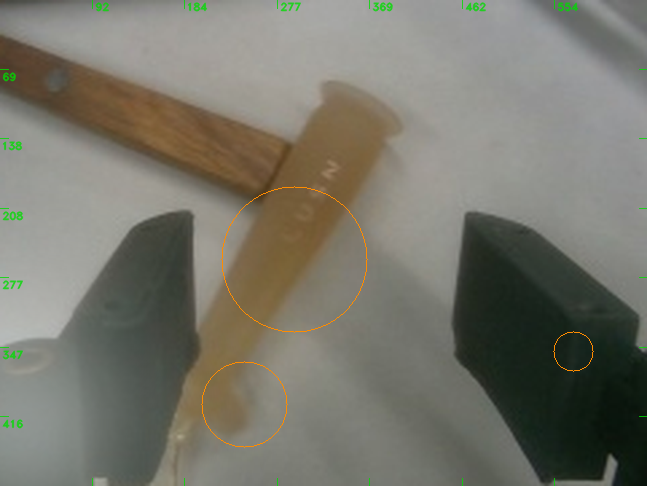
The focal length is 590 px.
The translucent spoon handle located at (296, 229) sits 122 millimeters from the camera.
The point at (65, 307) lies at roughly 137 millimeters from the camera.
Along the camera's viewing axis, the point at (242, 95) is 145 millimeters out.
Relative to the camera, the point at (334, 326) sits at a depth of 134 millimeters.
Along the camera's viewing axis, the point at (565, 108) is 141 millimeters out.
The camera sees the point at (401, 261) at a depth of 136 millimeters.
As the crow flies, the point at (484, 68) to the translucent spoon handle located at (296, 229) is 63 millimeters.
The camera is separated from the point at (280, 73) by 146 millimeters.
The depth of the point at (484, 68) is 144 millimeters.
